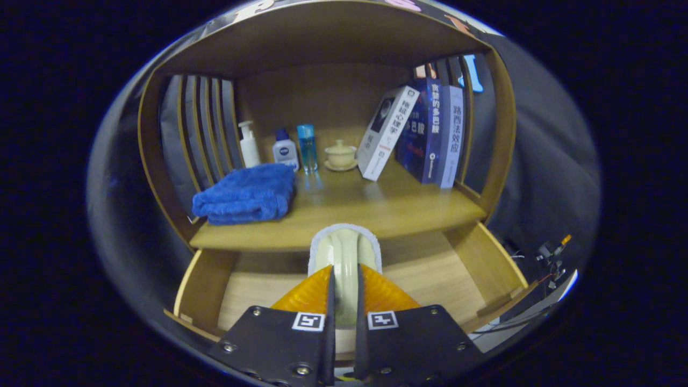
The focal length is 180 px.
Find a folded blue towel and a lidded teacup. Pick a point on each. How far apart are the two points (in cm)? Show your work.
Folded blue towel: pixel (247, 194), depth ≈ 24.0 cm
Lidded teacup: pixel (340, 155), depth ≈ 40.4 cm
Difference in the image plane ≈ 17.8 cm
Depth difference = 40.4 - 24.0 = 16.4 cm
Total distance = sqrt(difference in the image plane^2 + depth difference^2) = sqrt(17.8^2 + 16.4^2) = 24.2 cm
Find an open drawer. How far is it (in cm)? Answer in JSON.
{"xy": [430, 268], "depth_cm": 29.4}
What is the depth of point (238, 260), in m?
0.320
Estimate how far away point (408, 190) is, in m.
0.342
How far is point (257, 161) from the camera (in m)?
0.420
